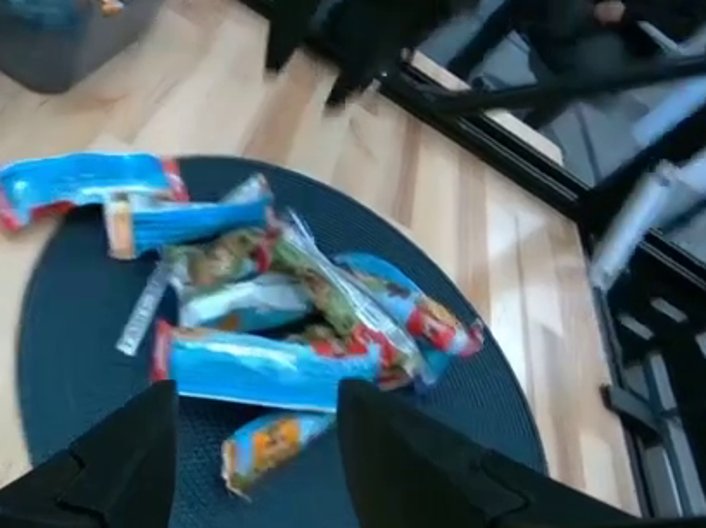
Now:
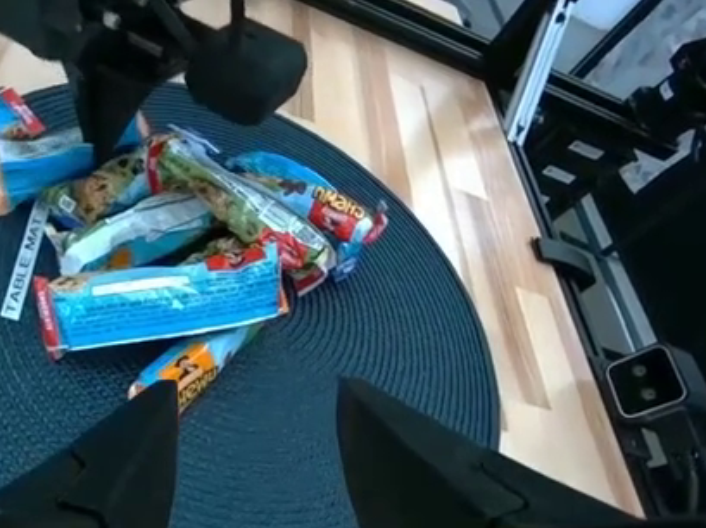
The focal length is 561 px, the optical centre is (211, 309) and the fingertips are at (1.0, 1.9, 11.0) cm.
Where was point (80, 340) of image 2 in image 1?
[187, 387]
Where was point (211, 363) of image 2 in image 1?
[296, 438]
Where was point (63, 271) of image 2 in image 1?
[182, 322]
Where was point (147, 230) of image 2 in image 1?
[259, 303]
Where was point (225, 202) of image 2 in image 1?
[327, 294]
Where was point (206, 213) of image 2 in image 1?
[308, 299]
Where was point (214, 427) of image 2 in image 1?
[287, 499]
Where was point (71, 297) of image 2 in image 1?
[189, 347]
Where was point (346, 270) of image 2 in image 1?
[429, 381]
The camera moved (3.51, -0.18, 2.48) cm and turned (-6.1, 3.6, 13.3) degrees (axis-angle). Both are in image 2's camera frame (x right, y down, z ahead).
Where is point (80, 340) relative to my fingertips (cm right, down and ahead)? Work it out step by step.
Match in image 1: (187, 387)
Lens distortion: small
With the camera's turn undone = (187, 387) rotated by (6.1, -3.6, -13.3) degrees = (164, 335)
Disparity in x = 164 - 80 = 84 px
Pixels from centre = 164 - 211 = -47 px
Depth = (focal length * move right - pixels from centre * move ahead) / disparity = (561 * 3.51 - (-47) * 2.48) / 84 = (1969.11 - (-116.56)) / 84 = 2085.67 / 84 = 24.8 cm
Right of the camera = (x - centre x) * depth / focal length = (80 - 211) * 24.8 / 561 = -5.8 cm
Down from the camera = (y - centre y) * depth / focal length = (340 - 309) * 24.8 / 561 = 1.4 cm
From the fingertips = (right, down, depth) - fingertips = (-5.8, 1.4, 24.8) - (1.0, 1.9, 11.0) = (-6.8, -0.5, 13.8) cm
Between the fingers? no
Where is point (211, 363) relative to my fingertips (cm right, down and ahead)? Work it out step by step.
Match in image 1: (296, 438)
Lens distortion: small
With the camera's turn undone = (296, 438) rotated by (6.1, -3.6, -13.3) degrees = (279, 358)
Disparity in x = 279 - 211 = 68 px
Pixels from centre = 279 - 211 = 68 px
Depth = (focal length * move right - pixels from centre * move ahead) / disparity = (561 * 3.51 - 68 * 2.48) / 68 = (1969.11 - 168.64) / 68 = 1800.47 / 68 = 26.5 cm
Right of the camera = (x - centre x) * depth / focal length = (211 - 211) * 26.5 / 561 = 0.0 cm
Down from the camera = (y - centre y) * depth / focal length = (363 - 309) * 26.5 / 561 = 2.6 cm
From the fingertips = (right, down, depth) - fingertips = (0.0, 2.6, 26.5) - (1.0, 1.9, 11.0) = (-1.0, 0.7, 15.5) cm
Between the fingers? no
